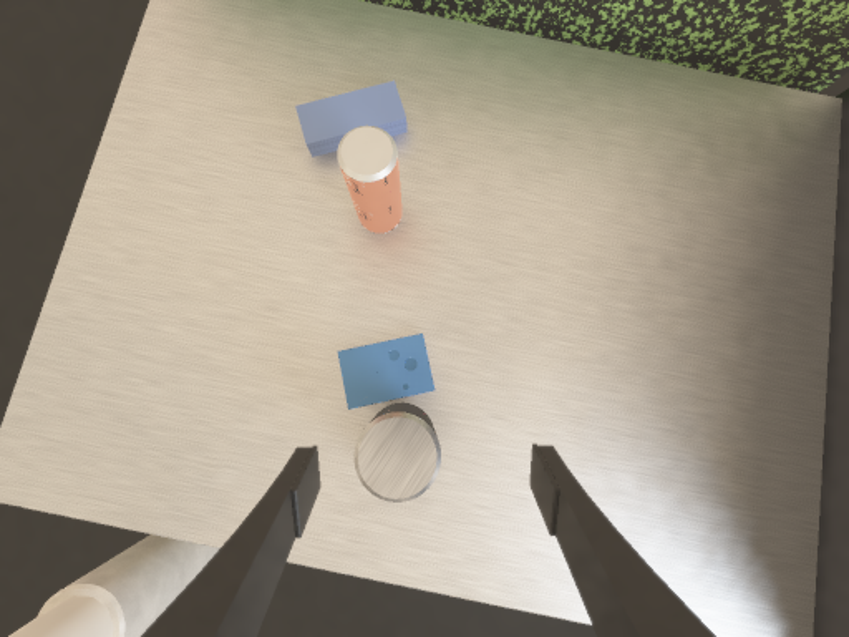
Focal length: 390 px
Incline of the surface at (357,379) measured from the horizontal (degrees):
0
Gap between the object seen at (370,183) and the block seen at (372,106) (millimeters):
67
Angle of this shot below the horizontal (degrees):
82
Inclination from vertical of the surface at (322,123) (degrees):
90
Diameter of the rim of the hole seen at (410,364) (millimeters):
14
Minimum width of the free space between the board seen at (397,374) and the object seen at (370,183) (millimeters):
127
